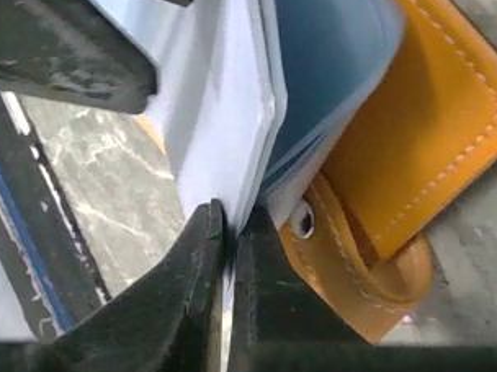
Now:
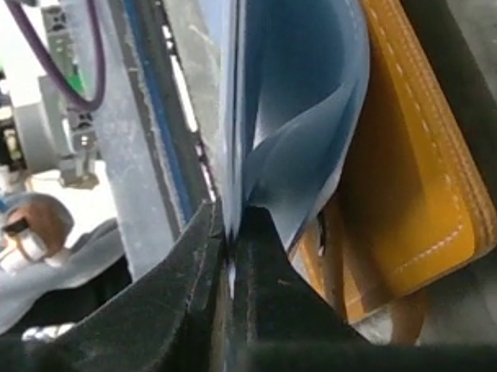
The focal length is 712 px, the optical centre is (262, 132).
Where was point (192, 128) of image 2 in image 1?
[22, 130]
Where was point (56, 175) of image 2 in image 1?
out of view
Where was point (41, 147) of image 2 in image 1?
out of view
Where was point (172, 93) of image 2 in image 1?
out of view
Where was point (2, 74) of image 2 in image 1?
out of view
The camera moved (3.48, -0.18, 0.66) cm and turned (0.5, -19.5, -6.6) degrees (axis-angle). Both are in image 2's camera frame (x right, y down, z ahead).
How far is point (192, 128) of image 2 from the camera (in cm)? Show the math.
In image 1: (22, 130)
Lens distortion: small
With the camera's turn undone = (22, 130) rotated by (-0.5, 19.5, 6.6) degrees = (274, 124)
Parallax in x = 274 - 192 = 82 px
Pixels from centre = 274 - 262 = 12 px
Depth = (focal length · move right - pixels from centre · move ahead) / parallax = (712 · 3.48 - 12 · 0.66) / 82 = (2477.76 - 7.92) / 82 = 2469.84 / 82 = 30.1 cm
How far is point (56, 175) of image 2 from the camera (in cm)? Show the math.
In image 1: out of view, so can't triangulate
Depth by eye ≈ 116.3 cm
